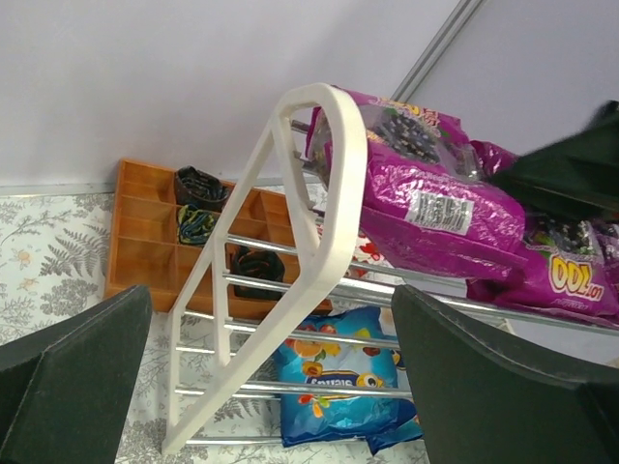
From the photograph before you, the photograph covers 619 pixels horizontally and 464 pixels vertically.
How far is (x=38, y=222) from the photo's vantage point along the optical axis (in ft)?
1.871

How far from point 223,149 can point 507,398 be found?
2.504 feet

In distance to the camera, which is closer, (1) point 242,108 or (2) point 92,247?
(2) point 92,247

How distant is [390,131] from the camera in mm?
303

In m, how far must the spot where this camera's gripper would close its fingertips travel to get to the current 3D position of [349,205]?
0.108

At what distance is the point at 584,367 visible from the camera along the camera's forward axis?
0.249 feet

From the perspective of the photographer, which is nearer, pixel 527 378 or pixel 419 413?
pixel 527 378

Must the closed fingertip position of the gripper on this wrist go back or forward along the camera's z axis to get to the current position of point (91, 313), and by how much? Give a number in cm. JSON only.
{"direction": "back", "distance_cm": 4.3}

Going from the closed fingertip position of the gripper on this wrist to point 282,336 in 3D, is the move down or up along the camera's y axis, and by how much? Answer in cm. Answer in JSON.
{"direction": "down", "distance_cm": 5.4}

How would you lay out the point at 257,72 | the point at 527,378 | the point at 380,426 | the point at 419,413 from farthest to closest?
the point at 257,72, the point at 380,426, the point at 419,413, the point at 527,378

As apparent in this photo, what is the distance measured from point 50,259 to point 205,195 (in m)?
0.250

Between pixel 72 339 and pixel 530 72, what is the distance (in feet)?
2.855

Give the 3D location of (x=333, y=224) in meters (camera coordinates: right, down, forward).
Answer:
(0.013, -0.004, 0.242)

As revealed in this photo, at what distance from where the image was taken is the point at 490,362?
0.084 metres

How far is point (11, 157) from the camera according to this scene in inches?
22.06

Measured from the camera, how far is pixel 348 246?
24.4cm

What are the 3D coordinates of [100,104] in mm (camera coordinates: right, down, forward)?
(-302, -183, 577)

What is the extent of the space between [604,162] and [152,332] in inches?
20.38

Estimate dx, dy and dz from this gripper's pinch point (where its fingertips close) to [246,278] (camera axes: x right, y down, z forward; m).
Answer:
(-0.054, 0.029, 0.282)

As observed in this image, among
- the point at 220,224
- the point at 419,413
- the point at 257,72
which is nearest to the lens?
the point at 419,413

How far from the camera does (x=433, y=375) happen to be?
11.2 cm

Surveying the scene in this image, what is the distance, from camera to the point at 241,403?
0.549 m

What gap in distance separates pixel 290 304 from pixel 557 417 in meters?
0.210

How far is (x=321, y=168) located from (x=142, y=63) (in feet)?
1.301

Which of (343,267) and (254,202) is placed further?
(254,202)

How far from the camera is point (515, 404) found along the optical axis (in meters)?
0.076

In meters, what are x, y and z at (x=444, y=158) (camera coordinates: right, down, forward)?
(0.099, -0.055, 0.316)
